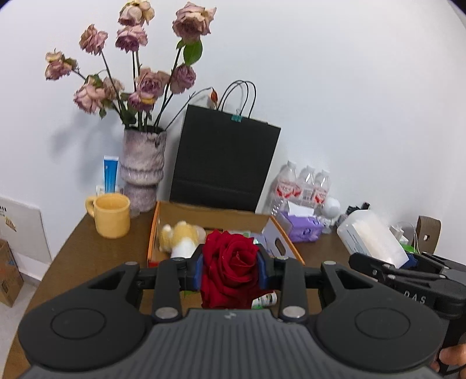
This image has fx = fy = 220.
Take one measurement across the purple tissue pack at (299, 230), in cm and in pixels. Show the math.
True span ~ 8.3 cm
Edge pixels: (297, 242), (302, 217)
Apparent span = sqrt((302 - 297)**2 + (242 - 217)**2) = 25 px
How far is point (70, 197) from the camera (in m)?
0.663
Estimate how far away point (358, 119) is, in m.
0.693
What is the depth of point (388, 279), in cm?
13.6
